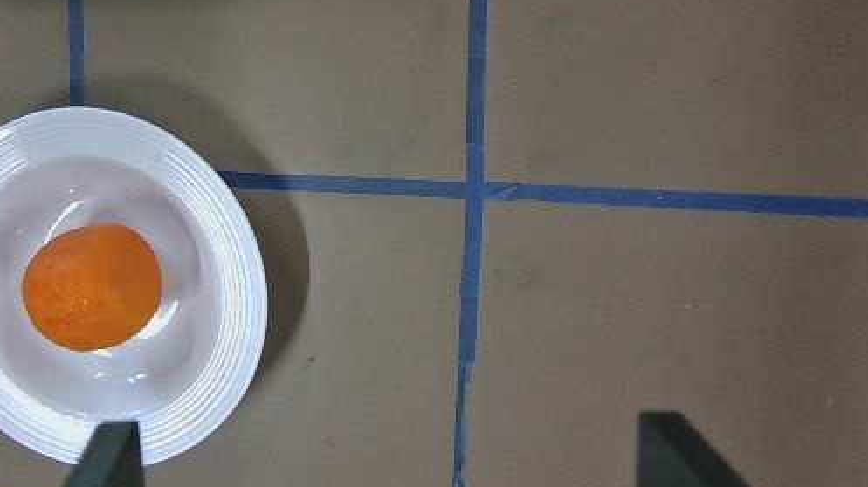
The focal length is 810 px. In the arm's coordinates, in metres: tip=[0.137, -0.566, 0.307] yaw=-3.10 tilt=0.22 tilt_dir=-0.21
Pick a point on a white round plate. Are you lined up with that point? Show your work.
White round plate: pixel (60, 170)
Spot straight below the gripper: (460, 212)
Offset right in the image ≈ -0.236 m
Offset up in the image ≈ 0.027 m
Image right, in the arm's axes = (cos(yaw), sin(yaw)) = (cos(-3.10), sin(-3.10)) = (-0.999, -0.042)
Image up, in the arm's axes = (-sin(yaw), cos(yaw)) = (0.042, -0.999)
Move = offset right * image right + offset up * image up = -0.236 * (-0.999, -0.042) + 0.027 * (0.042, -0.999) = (0.237, -0.017) m
New position = tip + move = (0.137, -0.566) + (0.237, -0.017) = (0.374, -0.583) m
Length of the move = sqrt(0.237^2 + (-0.017)^2) = 0.238 m
Lined up (within 0.02 m)? 0.238 >= 0.02, so no
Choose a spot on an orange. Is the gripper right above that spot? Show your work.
Orange: pixel (95, 278)
Spot straight below the gripper: (460, 212)
Offset right in the image ≈ -0.195 m
Offset up in the image ≈ -0.029 m
Image right, in the arm's axes = (cos(yaw), sin(yaw)) = (cos(-3.10), sin(-3.10)) = (-0.999, -0.042)
Image up, in the arm's axes = (-sin(yaw), cos(yaw)) = (0.042, -0.999)
Move = offset right * image right + offset up * image up = -0.195 * (-0.999, -0.042) + (-0.029) * (0.042, -0.999) = (0.194, 0.037) m
New position = tip + move = (0.137, -0.566) + (0.194, 0.037) = (0.331, -0.529) m
Length of the move = sqrt(0.194^2 + 0.037^2) = 0.197 m
Lined up (within 0.02 m)? 0.197 >= 0.02, so no
